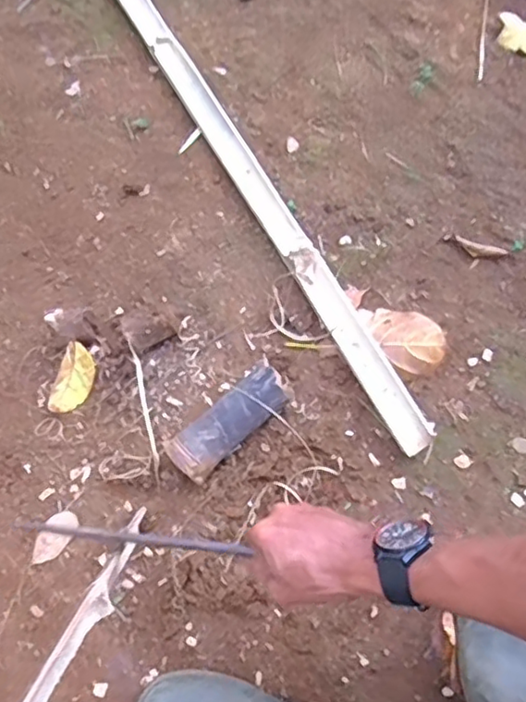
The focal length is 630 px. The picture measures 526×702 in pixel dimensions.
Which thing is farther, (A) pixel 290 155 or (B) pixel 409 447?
(A) pixel 290 155

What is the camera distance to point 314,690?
22.87 inches

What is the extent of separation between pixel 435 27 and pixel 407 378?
0.500 metres

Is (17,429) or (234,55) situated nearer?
(17,429)

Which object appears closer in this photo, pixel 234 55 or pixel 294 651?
pixel 294 651

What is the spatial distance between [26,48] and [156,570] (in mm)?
762

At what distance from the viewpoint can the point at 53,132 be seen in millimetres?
855

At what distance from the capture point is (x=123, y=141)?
84.2 cm

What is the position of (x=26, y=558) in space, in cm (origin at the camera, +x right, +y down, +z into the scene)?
(-24.2, 21.1, 63.8)

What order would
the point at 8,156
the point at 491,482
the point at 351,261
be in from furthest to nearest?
1. the point at 8,156
2. the point at 351,261
3. the point at 491,482

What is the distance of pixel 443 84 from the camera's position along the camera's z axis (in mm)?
815

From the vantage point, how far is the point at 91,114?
0.865 m

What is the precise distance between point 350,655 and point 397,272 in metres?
0.415

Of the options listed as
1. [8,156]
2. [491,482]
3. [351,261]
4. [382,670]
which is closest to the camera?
[382,670]

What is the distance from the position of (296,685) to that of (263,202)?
53.2 centimetres

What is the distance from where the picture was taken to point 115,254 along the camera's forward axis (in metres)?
0.781

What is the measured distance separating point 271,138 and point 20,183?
1.098ft

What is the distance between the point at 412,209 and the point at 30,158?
505 mm

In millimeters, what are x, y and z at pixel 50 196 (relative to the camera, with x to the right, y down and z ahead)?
(-277, -201, 817)

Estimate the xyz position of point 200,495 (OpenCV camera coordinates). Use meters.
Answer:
(-0.066, 0.152, 0.658)

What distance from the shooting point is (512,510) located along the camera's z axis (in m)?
0.630

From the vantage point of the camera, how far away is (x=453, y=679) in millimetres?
559

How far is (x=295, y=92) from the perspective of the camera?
0.848 metres
